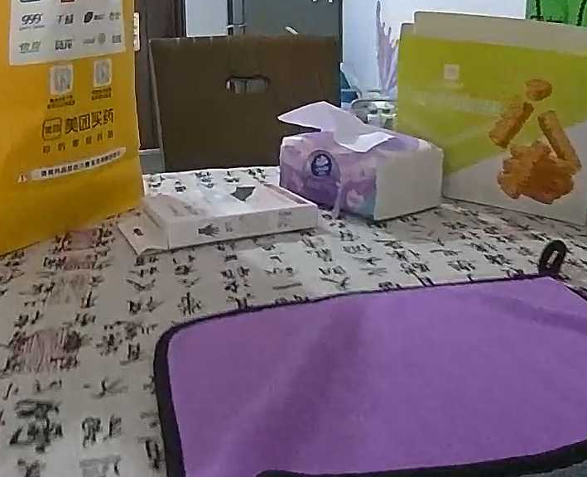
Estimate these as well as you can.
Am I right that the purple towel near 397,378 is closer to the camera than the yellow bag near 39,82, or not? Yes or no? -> yes
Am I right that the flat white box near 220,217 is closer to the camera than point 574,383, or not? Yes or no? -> no
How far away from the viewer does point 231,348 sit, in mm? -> 328
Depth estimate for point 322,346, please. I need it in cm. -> 33.0
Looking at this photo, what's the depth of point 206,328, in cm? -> 35.2
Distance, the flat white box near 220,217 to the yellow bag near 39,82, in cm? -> 18.6
